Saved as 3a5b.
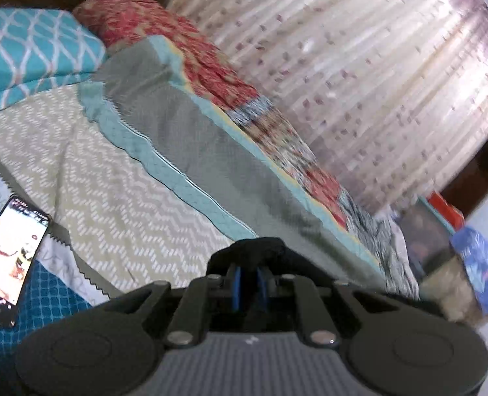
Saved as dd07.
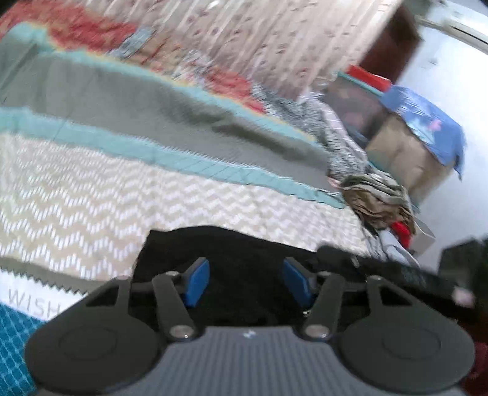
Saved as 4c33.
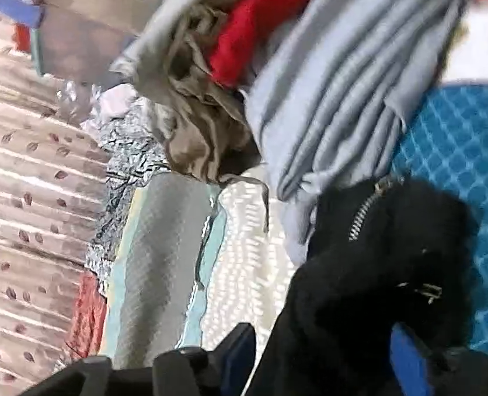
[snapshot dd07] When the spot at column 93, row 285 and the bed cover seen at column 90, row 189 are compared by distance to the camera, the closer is the spot at column 93, row 285.
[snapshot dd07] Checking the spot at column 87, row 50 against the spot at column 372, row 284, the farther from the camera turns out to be the spot at column 87, row 50.
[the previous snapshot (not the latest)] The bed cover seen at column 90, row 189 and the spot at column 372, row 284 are 37.2 cm apart.
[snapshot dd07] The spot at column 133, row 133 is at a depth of 49.2 cm.
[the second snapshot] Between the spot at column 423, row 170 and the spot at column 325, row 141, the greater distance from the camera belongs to the spot at column 325, row 141.
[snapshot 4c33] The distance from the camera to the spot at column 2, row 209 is 142.1 cm.
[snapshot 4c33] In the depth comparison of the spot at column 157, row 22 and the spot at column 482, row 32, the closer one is the spot at column 482, row 32.
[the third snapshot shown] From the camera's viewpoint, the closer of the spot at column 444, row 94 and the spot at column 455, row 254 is the spot at column 455, row 254.
